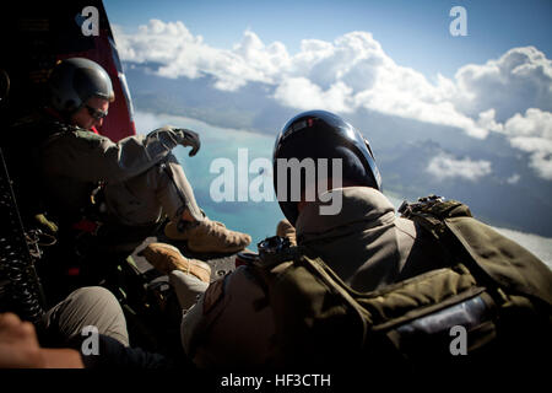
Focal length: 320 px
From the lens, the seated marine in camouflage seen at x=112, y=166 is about 132.1 centimeters away.
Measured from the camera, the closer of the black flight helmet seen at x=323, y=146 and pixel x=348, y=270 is pixel x=348, y=270.
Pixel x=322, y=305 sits 54.8 centimeters from the camera.
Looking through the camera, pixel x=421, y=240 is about 69.7 centimeters away.
